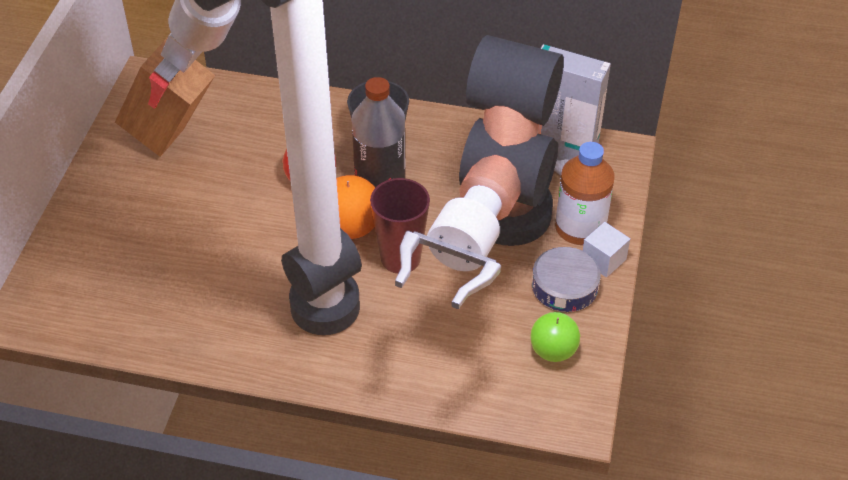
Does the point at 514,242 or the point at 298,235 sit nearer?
the point at 298,235

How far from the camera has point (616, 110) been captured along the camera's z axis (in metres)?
2.207

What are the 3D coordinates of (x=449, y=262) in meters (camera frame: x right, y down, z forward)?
(0.029, 0.025, 1.448)

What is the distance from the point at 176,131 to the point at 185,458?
0.577 meters

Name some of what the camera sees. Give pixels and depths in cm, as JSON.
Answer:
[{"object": "cup", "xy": [399, 206], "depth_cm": 163.7}]

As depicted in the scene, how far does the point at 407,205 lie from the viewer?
1634mm

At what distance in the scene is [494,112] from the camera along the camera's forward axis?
1491mm

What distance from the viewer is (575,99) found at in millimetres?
1685

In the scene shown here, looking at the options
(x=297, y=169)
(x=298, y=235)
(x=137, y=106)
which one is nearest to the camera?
(x=297, y=169)

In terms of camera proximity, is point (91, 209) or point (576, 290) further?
point (91, 209)

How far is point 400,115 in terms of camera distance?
1641 millimetres

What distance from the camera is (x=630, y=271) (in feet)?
5.437

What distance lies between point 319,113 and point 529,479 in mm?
1180

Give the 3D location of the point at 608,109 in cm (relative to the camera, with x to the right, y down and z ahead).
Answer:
(31.8, -22.5, 220.9)

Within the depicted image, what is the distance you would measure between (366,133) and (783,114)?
5.266ft

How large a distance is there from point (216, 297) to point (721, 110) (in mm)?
1677

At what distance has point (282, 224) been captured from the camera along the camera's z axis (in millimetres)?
1707

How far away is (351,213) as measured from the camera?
5.364ft
